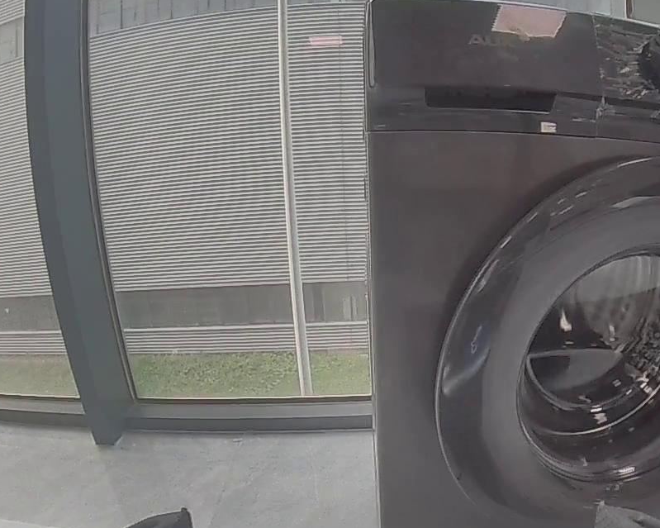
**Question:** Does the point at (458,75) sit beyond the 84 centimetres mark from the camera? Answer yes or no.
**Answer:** no

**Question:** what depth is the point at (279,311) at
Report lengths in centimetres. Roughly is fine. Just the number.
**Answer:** 110

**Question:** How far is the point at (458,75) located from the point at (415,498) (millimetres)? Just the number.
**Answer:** 450

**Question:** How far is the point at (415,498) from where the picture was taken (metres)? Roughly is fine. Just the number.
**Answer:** 0.45

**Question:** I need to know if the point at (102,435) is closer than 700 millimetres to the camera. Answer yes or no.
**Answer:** no

